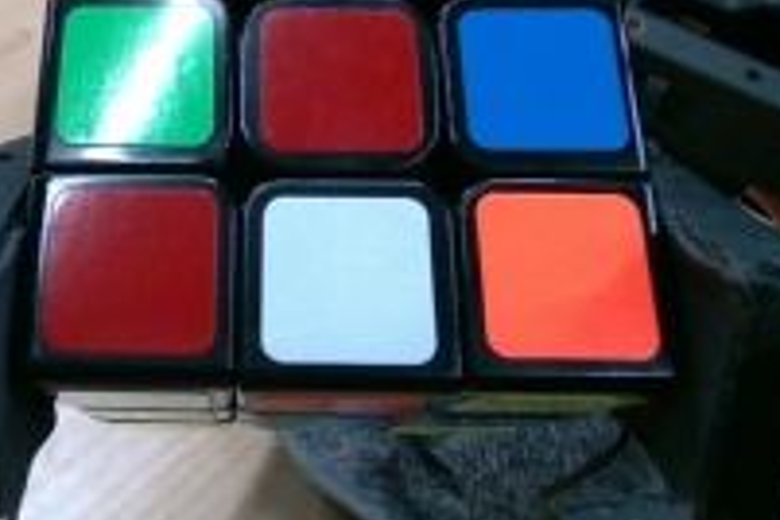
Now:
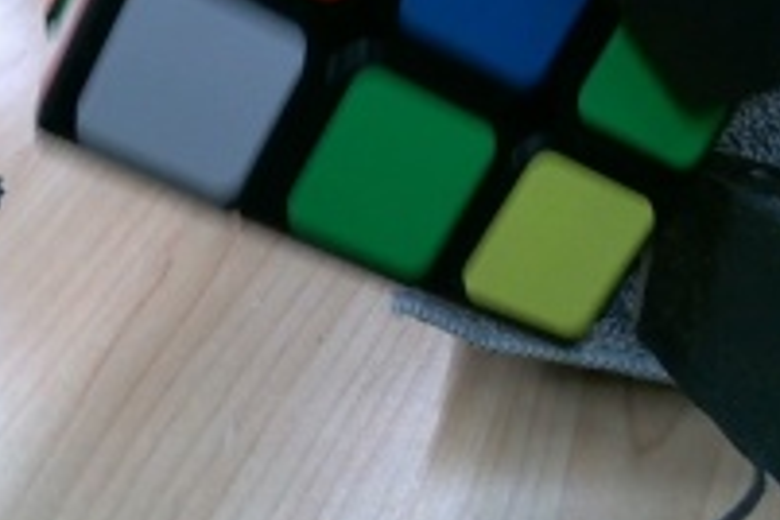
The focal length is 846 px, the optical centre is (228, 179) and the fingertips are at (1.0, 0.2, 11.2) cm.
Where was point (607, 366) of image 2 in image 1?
out of view
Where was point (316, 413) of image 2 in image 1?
[133, 458]
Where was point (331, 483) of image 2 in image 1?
out of view
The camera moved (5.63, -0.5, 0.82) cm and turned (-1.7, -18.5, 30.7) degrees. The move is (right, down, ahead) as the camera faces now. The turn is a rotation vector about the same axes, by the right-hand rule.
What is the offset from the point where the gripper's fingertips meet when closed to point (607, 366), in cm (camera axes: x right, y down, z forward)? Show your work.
In image 1: out of view, so can't triangulate
Depth by eye ~ 16.2 cm
Right of the camera = (x - centre x) * depth / focal length = (607 - 228) * 16.2 / 846 = 7.3 cm
Down from the camera = (y - centre y) * depth / focal length = (366 - 179) * 16.2 / 846 = 3.6 cm
From the fingertips = (right, down, depth) - fingertips = (7.3, 3.6, 16.2) - (1.0, 0.2, 11.2) = (6.3, 3.4, 5.0) cm
Between the fingers? no
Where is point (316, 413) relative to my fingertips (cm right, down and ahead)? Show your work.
In image 1: (133, 458)
Lens distortion: small
Corrected for the turn = (133, 458) rotated by (1.7, 18.5, -30.7) degrees = (553, 379)
Shift in x = 553 - 316 = 237 px
Pixels from centre = 553 - 228 = 325 px
Depth = (focal length * move right - pixels from centre * move ahead) / shift = (846 * 5.63 - 325 * 0.82) / 237 = (4762.98 - 266.5) / 237 = 4496.48 / 237 = 19.0 cm
Right of the camera = (x - centre x) * depth / focal length = (316 - 228) * 19.0 / 846 = 2.0 cm
Down from the camera = (y - centre y) * depth / focal length = (413 - 179) * 19.0 / 846 = 5.3 cm
From the fingertips = (right, down, depth) - fingertips = (2.0, 5.3, 19.0) - (1.0, 0.2, 11.2) = (1.0, 5.1, 7.8) cm
Between the fingers? no
